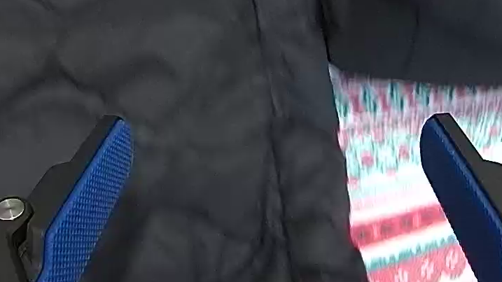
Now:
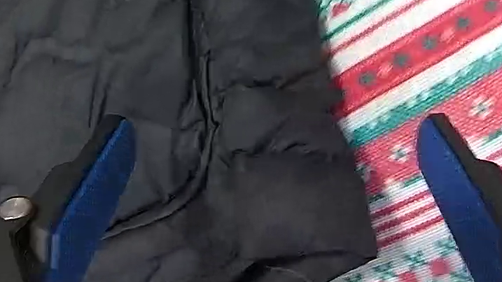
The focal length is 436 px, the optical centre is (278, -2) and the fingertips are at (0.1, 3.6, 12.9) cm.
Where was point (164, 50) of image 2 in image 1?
[249, 172]
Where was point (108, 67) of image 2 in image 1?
[188, 164]
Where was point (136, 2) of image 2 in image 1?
[225, 119]
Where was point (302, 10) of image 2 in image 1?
[345, 176]
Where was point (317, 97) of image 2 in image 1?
[347, 238]
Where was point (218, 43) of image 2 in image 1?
[293, 181]
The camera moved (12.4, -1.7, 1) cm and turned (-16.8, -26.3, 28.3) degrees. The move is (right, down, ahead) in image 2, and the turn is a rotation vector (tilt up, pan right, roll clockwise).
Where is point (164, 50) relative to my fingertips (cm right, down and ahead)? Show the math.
Same point in image 1: (249, 172)
Lens distortion: significant, but it mostly cancels in the depth
Corrected for the turn = (249, 172) rotated by (16.8, 26.3, -28.3) degrees = (508, -8)
Parallax in x = 508 - 164 = 344 px
Pixels from centre = 508 - 278 = 230 px
Depth = (focal length × move right - pixels from centre × move ahead) / parallax = (436 × 12.4 - 230 × 1) / 344 = (5406.4 - 230) / 344 = 5176.4 / 344 = 15.0 cm
Right of the camera ≈ -4.1 cm
Down from the camera ≈ 1.8 cm
Offset = (right, down, depth) - fingertips = (-4.1, 1.8, 15.0) - (0.1, 3.6, 12.9) = (-4.2, -1.8, 2.1) cm
Between the fingers? no
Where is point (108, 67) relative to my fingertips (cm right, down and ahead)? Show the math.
Same point in image 1: (188, 164)
Lens distortion: significant, but it mostly cancels in the depth
Corrected for the turn = (188, 164) rotated by (16.8, 26.3, -28.3) degrees = (442, 9)
Parallax in x = 442 - 108 = 334 px
Pixels from centre = 442 - 278 = 164 px
Depth = (focal length × move right - pixels from centre × move ahead) / parallax = (436 × 12.4 - 164 × 1) / 334 = (5406.4 - 164) / 334 = 5242.4 / 334 = 15.7 cm
Right of the camera ≈ -6.5 cm
Down from the camera ≈ 2.6 cm
Offset = (right, down, depth) - fingertips = (-6.5, 2.6, 15.7) - (0.1, 3.6, 12.9) = (-6.6, -1.0, 2.8) cm
Between the fingers? no
